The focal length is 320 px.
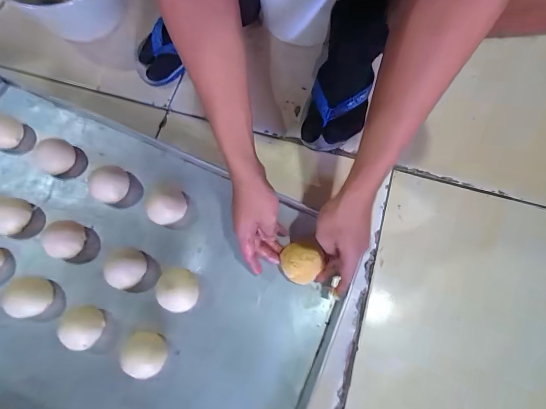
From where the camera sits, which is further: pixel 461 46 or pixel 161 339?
pixel 161 339

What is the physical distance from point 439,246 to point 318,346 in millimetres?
246

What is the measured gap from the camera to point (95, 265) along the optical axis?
1.612 feet

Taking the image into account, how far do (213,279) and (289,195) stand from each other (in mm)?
180

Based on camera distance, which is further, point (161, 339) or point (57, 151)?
point (57, 151)

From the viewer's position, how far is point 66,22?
53.2 cm

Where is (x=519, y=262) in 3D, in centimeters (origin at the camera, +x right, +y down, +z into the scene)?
(39.4, 9.3, 50.8)

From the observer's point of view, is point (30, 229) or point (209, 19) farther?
point (30, 229)

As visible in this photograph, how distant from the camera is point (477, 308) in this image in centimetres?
48.8

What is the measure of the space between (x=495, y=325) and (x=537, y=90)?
0.424 m

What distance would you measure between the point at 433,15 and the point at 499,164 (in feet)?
1.527

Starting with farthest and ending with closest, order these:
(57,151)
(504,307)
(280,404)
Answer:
(57,151), (504,307), (280,404)

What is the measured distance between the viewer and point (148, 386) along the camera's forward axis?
45.0 centimetres

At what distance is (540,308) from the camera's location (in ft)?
1.579

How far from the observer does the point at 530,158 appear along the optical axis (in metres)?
0.570

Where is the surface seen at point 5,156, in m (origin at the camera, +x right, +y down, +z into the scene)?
(-0.453, -0.082, 0.548)

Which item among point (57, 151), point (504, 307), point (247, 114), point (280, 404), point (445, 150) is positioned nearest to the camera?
point (247, 114)

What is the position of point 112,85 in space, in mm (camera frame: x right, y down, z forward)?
(-311, -231, 624)

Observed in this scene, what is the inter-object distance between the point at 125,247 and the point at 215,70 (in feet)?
0.997

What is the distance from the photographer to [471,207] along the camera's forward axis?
0.520 m

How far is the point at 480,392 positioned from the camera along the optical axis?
45.1cm

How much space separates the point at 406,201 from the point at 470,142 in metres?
0.243

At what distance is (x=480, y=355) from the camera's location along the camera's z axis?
18.45 inches
